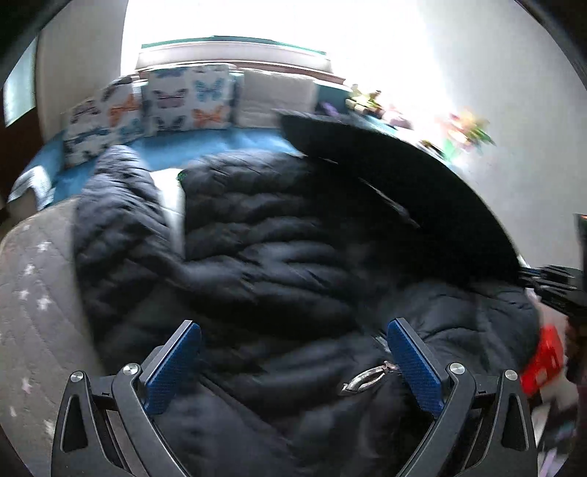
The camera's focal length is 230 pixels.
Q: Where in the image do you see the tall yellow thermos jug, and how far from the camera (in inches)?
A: Not visible.
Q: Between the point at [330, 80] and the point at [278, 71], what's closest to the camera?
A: The point at [278, 71].
